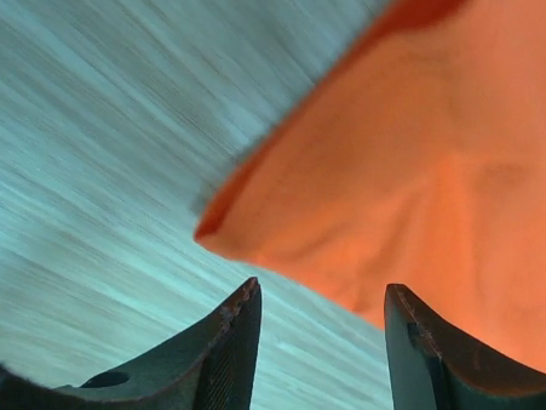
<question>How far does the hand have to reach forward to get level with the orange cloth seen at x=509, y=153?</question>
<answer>Close to 52 millimetres.</answer>
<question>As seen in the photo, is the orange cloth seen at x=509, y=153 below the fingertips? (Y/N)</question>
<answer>N.</answer>
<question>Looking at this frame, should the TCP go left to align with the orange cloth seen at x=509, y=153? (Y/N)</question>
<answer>N</answer>
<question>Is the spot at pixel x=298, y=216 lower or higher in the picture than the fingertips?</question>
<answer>In the picture, the spot at pixel x=298, y=216 appears higher than the fingertips.</answer>
